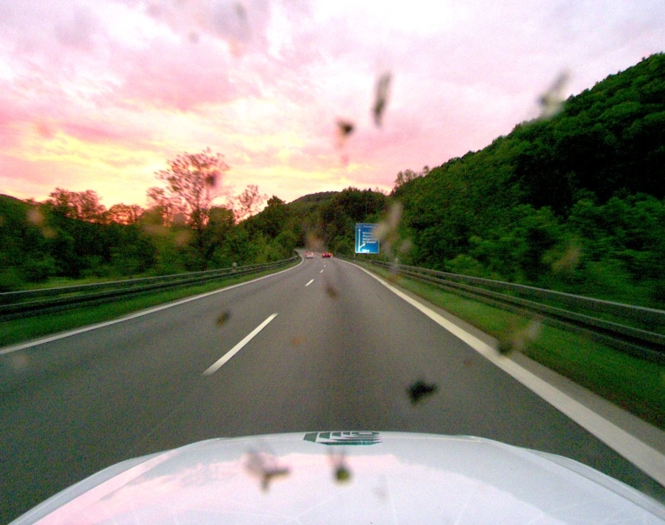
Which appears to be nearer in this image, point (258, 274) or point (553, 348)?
point (553, 348)

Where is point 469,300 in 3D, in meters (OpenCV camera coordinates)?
(3.81, 1.02, 12.89)

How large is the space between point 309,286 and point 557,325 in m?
17.0

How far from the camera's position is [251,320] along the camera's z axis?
37.7ft

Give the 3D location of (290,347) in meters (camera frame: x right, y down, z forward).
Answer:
(-0.71, 1.42, 7.91)

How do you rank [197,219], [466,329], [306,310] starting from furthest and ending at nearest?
[197,219], [306,310], [466,329]

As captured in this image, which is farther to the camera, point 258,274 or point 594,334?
point 258,274

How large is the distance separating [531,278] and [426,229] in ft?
85.4

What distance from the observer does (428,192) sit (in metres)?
42.8

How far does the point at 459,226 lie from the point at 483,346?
38.4m

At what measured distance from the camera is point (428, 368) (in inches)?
249

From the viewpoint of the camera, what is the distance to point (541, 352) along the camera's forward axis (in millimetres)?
6662

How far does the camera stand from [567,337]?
6372 millimetres

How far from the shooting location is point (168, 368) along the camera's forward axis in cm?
650

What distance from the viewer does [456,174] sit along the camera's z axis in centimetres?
4266

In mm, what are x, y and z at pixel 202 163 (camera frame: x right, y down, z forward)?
(-13462, -10186, 48136)

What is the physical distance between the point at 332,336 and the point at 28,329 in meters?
6.35

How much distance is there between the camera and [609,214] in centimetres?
7572

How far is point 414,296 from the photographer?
1680 cm

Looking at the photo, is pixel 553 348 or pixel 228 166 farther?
pixel 228 166

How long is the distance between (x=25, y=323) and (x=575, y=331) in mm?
10456

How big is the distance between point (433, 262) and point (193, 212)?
2557 centimetres

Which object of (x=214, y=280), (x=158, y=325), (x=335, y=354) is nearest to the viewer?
(x=335, y=354)
